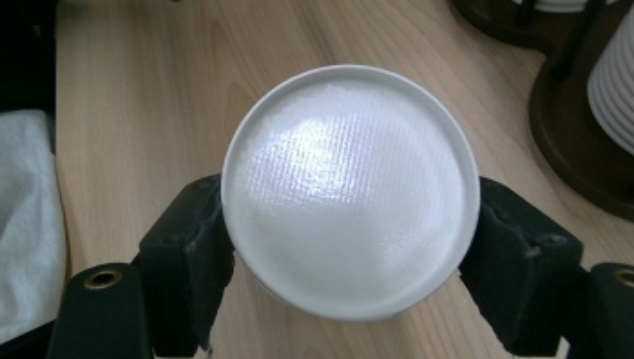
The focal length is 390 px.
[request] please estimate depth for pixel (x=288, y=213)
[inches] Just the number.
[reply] 3.4
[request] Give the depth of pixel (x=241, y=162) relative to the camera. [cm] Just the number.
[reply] 8.8
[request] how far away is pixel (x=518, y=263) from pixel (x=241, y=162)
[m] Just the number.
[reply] 0.060
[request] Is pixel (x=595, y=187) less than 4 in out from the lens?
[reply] no
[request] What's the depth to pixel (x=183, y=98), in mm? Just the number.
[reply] 246
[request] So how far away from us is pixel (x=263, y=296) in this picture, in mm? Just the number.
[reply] 185
